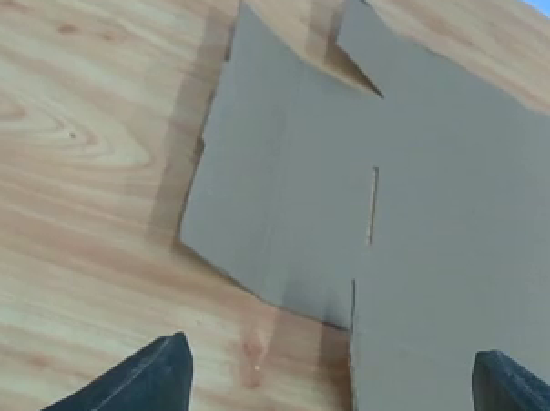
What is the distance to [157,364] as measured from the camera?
127 millimetres

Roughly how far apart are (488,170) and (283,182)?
17.7 cm

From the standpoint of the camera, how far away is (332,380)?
377 mm

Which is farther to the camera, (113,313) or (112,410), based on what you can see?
(113,313)

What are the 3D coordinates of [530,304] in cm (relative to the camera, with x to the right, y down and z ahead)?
(17.4, 6.7, 46.9)

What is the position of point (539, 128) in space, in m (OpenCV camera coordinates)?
(0.215, -0.063, 0.569)

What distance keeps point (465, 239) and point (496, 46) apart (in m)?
0.21

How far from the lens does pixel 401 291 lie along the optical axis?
42.6 cm

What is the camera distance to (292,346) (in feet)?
1.24

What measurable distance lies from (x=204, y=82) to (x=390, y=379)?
206 mm

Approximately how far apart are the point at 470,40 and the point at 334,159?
0.20 metres

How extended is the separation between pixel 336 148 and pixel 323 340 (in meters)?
0.13

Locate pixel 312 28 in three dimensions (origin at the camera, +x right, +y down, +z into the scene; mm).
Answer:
(27, -122, 504)

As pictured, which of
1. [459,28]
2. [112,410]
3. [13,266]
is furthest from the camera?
[459,28]

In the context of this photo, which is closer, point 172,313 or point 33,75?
point 172,313

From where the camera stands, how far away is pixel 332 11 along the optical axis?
1.712 ft

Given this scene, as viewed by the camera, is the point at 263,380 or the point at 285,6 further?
the point at 285,6

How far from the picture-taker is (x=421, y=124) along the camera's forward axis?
0.51m

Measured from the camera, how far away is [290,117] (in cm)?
45.5

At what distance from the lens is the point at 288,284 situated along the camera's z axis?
1.292 ft

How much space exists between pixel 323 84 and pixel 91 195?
0.603 feet

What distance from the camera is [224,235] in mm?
391

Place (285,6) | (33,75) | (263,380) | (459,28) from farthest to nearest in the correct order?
(459,28), (285,6), (33,75), (263,380)
